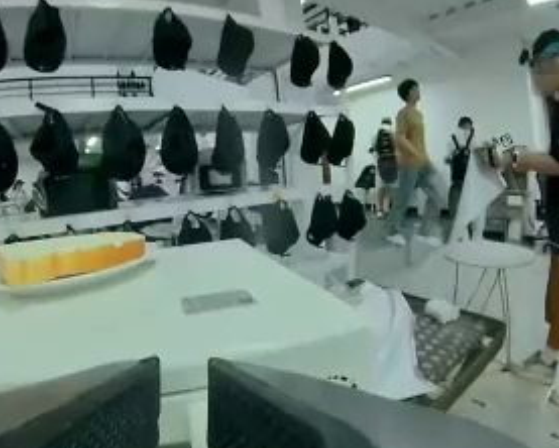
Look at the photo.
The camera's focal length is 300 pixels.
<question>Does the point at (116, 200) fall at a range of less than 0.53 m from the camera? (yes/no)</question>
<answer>no</answer>
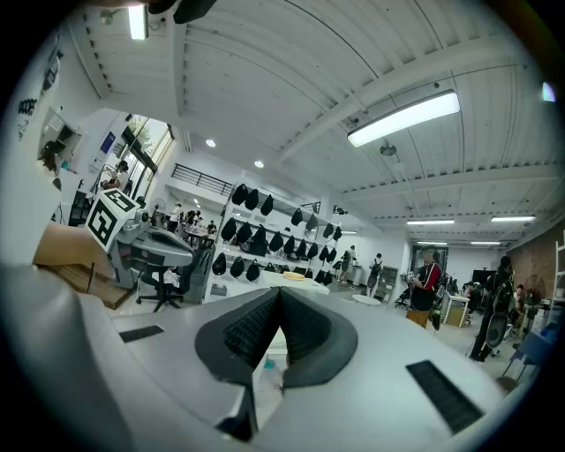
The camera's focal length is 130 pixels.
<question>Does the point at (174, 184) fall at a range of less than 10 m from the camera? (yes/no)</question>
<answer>yes</answer>
